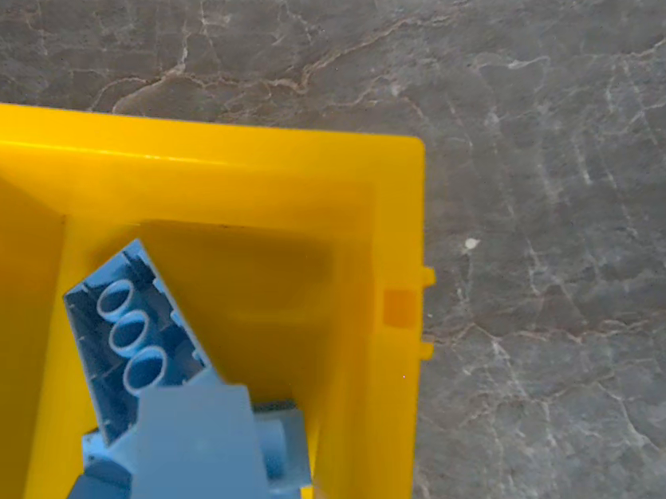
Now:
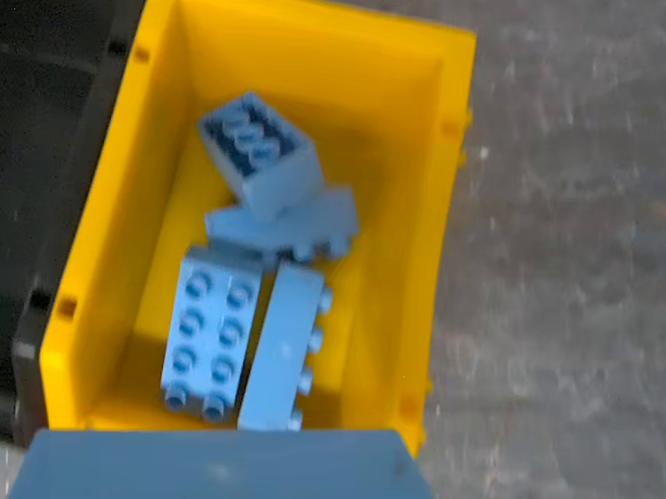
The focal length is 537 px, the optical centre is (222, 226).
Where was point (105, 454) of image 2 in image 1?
moved
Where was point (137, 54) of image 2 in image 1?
out of view
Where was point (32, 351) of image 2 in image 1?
out of view
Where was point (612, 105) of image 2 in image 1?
[641, 147]
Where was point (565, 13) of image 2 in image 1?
[557, 24]
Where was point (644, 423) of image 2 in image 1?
out of view
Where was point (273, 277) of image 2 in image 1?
out of view
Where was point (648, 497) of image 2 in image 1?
out of view
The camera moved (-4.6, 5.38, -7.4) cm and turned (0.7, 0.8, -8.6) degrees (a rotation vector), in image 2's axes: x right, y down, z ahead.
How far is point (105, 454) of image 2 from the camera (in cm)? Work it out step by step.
Match in image 1: it moved, so can't triangulate
Depth ≈ 8.1 cm
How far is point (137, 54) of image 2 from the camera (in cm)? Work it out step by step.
Match in image 1: out of view, so can't triangulate
Depth ≈ 19.3 cm
